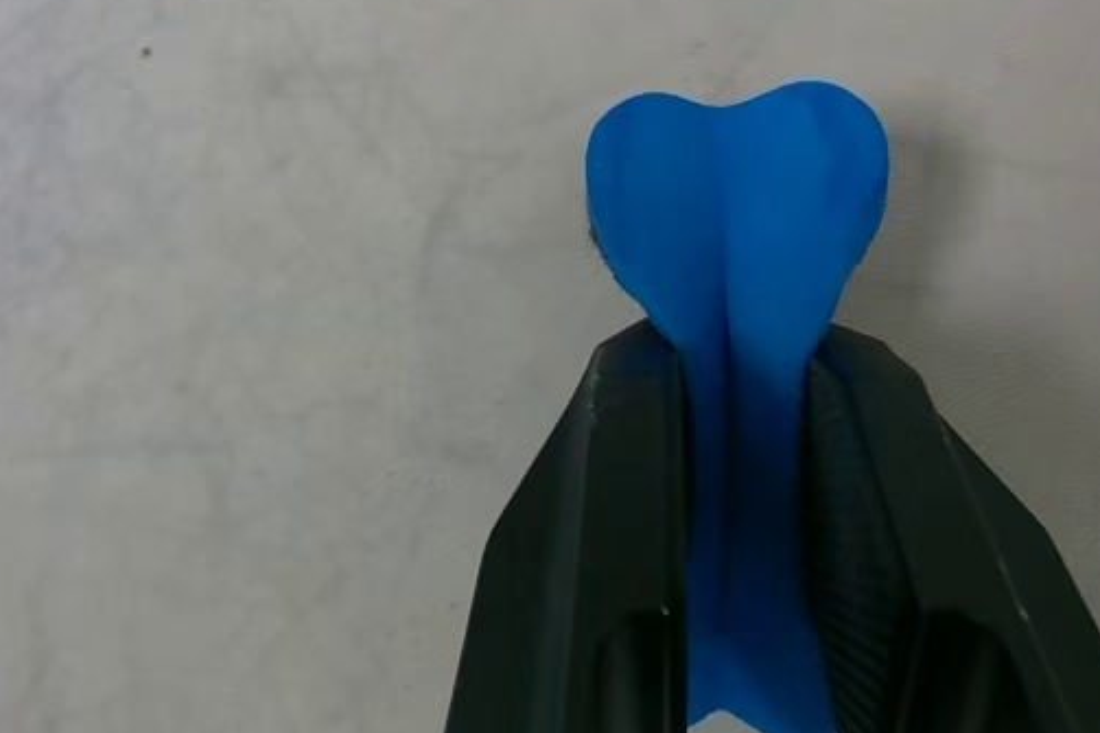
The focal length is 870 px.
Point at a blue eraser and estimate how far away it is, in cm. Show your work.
Position in the image: (733, 213)
Endpoints: (738, 106), (738, 716)
Apparent size = 716 − 106 = 610 px
Physical size ≈ 6.3 cm
Depth = focal length × physical size ÷ apparent size = 870 × 6.3 ÷ 610 = 9.0 cm
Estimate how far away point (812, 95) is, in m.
0.096
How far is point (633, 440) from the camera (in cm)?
7.1
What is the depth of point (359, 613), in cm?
10.8
